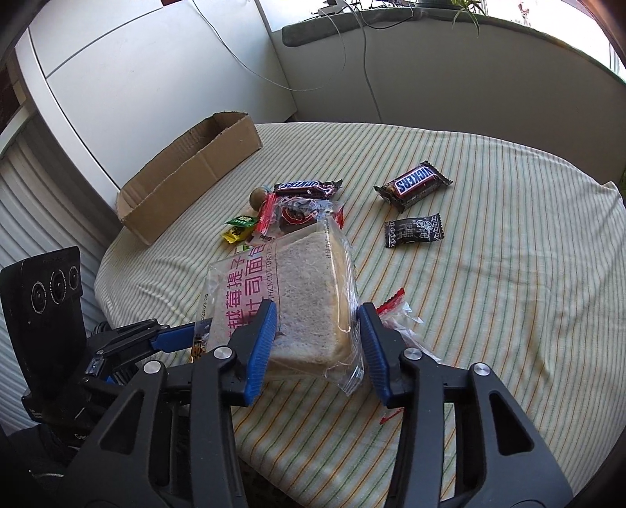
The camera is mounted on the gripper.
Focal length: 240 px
> Which is closer to where the photo was taken from, the small black wrapped snack seen at column 414, row 231 or the red-edged packet seen at column 395, row 312? Use a full sentence.
Comparing how far the small black wrapped snack seen at column 414, row 231 and the red-edged packet seen at column 395, row 312 are from the camera, the nearer is the red-edged packet.
> Please tell me whether the open cardboard box seen at column 187, row 172 or pixel column 259, row 233 is farther from the camera. Use a full sentence.
Of the two, the open cardboard box seen at column 187, row 172 and pixel column 259, row 233, the farther is the open cardboard box seen at column 187, row 172.
> Which is the more faraway one, pixel column 250, row 416 or the bread bag seen at column 305, row 296? Use a full sentence.
In this photo, of pixel column 250, row 416 and the bread bag seen at column 305, row 296, the more distant one is pixel column 250, row 416.
> Check if pixel column 484, row 219 is closer to camera than pixel column 337, row 182.
Yes
> From where the camera stands, is pixel column 200, row 158 or pixel column 178, row 106 closer? Use a full sentence.
Between pixel column 200, row 158 and pixel column 178, row 106, the lens is nearest to pixel column 200, row 158.
